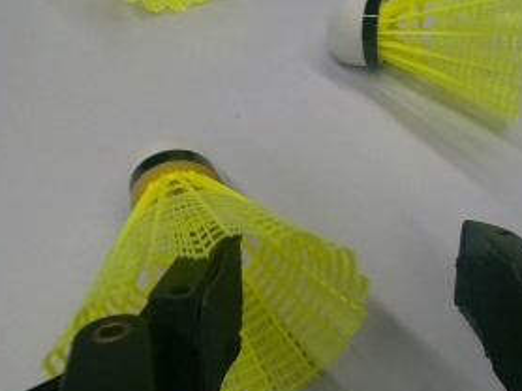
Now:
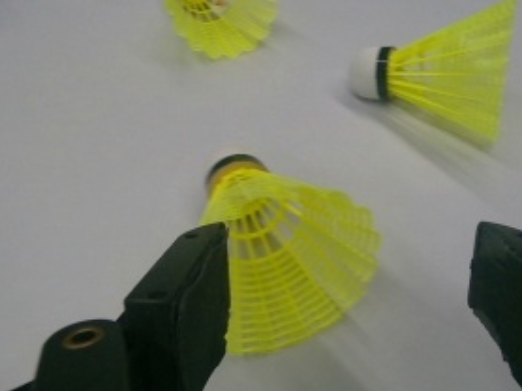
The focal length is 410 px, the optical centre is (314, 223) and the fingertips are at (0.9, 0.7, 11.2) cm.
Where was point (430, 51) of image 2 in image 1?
[434, 2]
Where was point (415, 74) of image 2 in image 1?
[413, 33]
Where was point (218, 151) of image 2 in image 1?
[152, 141]
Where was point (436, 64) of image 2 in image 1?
[440, 20]
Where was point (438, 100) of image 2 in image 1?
[442, 68]
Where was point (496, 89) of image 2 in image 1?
[521, 55]
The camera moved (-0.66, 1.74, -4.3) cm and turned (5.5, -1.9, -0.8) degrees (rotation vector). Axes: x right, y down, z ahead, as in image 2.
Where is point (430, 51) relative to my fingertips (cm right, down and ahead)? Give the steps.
Same point in image 1: (434, 2)
Lens distortion: small
Without the rotation = (434, 2) rotated by (-5.5, 1.9, 0.8) degrees = (446, 50)
Parallax in x = 446 − 430 = 16 px
Pixels from centre = 446 − 314 = 132 px
Depth = (focal length × move right − pixels from centre × move ahead) ÷ parallax = (410 × (-0.66) − 132 × (-4.3)) ÷ 16 = (-270.6 − (-567.6)) ÷ 16 = 297 ÷ 16 = 18.6 cm
Right of the camera = (x − centre x) × depth ÷ focal length = (430 − 314) × 18.6 ÷ 410 = 5.3 cm
Down from the camera = (y − centre y) × depth ÷ focal length = (51 − 223) × 18.6 ÷ 410 = -7.8 cm
From the fingertips = (right, down, depth) − fingertips = (5.3, -7.8, 18.6) − (0.9, 0.7, 11.2) = (4.4, -8.5, 7.4) cm
If I closed now, would that point be between the fingertips? no
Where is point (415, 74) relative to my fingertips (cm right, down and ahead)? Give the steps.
Same point in image 1: (413, 33)
Lens distortion: small
Without the rotation = (413, 33) rotated by (-5.5, 1.9, 0.8) degrees = (426, 79)
Parallax in x = 426 − 415 = 11 px
Pixels from centre = 426 − 314 = 112 px
Depth = (focal length × move right − pixels from centre × move ahead) ÷ parallax = (410 × (-0.66) − 112 × (-4.3)) ÷ 11 = (-270.6 − (-481.6)) ÷ 11 = 211 ÷ 11 = 19.2 cm
Right of the camera = (x − centre x) × depth ÷ focal length = (415 − 314) × 19.2 ÷ 410 = 4.7 cm
Down from the camera = (y − centre y) × depth ÷ focal length = (74 − 223) × 19.2 ÷ 410 = -7.0 cm
From the fingertips = (right, down, depth) − fingertips = (4.7, -7.0, 19.2) − (0.9, 0.7, 11.2) = (3.8, -7.7, 8.0) cm
If I closed now, would that point be between the fingertips? no
